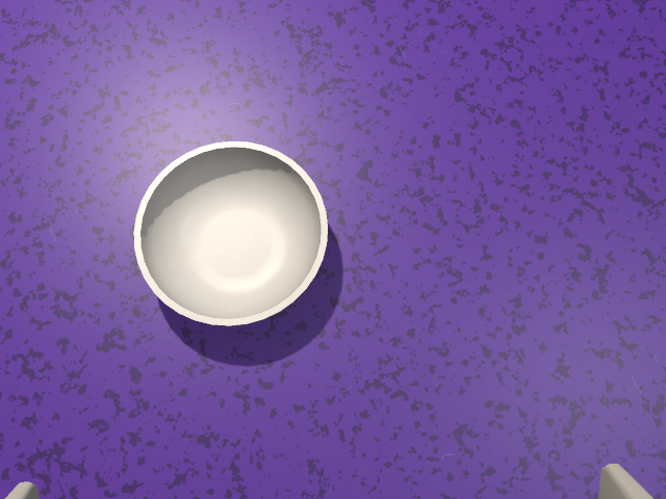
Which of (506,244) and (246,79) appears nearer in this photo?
(506,244)

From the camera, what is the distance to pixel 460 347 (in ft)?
1.043

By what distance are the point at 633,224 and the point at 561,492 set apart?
13.2 centimetres

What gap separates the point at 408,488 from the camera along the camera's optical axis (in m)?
0.300

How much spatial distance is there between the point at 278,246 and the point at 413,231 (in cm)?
6.6

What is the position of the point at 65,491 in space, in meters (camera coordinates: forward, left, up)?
(0.298, 0.117, -0.106)

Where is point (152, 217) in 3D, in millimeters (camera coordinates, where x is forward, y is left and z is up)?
(315, 84, 15)

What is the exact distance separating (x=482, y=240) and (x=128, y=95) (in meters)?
0.195

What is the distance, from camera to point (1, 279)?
0.324 m

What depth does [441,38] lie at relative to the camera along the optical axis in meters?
0.364

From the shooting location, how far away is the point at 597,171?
34.4cm

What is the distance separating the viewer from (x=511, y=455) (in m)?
0.305

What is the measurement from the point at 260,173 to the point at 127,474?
5.90 inches

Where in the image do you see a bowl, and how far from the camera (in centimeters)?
(230, 233), 32.8 centimeters

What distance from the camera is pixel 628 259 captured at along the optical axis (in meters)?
0.331

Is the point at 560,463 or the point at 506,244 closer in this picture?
the point at 560,463

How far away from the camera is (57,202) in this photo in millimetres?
336
